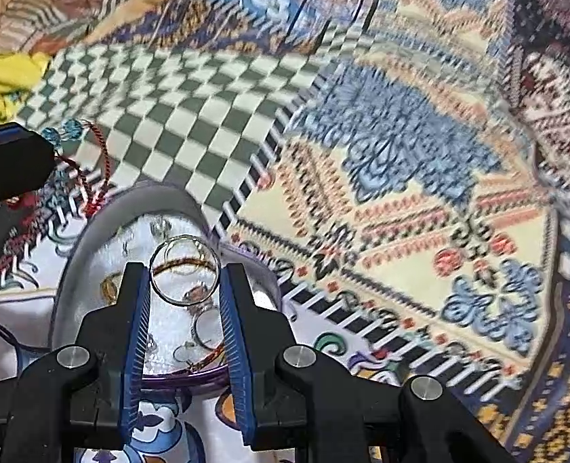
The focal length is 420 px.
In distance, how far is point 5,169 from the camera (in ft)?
0.31

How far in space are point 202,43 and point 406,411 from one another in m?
0.41

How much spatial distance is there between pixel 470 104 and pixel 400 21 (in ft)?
0.62

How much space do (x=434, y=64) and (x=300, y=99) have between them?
19.9cm

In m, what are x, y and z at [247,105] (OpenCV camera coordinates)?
(-0.020, -0.071, 0.229)

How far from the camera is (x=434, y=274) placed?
0.19m

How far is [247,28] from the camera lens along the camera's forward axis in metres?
0.41

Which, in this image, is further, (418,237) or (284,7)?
(284,7)

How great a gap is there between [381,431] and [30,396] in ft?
0.22

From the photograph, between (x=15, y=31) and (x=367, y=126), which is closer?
(x=367, y=126)

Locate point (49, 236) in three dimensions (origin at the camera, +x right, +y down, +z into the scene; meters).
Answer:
(-0.126, 0.006, 0.202)

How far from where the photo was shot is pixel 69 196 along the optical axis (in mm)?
222

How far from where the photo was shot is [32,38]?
0.60 meters

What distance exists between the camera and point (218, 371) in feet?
0.51

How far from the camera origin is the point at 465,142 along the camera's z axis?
0.759ft

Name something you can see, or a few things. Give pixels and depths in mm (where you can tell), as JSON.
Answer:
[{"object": "purple heart-shaped jewelry box", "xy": [124, 228], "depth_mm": 191}, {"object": "bracelet", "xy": [83, 150]}, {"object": "thin metal ring bangle", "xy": [185, 279]}]

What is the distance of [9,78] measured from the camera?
36.7 centimetres

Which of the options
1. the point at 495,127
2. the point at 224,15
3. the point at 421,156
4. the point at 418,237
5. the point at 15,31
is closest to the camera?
the point at 418,237
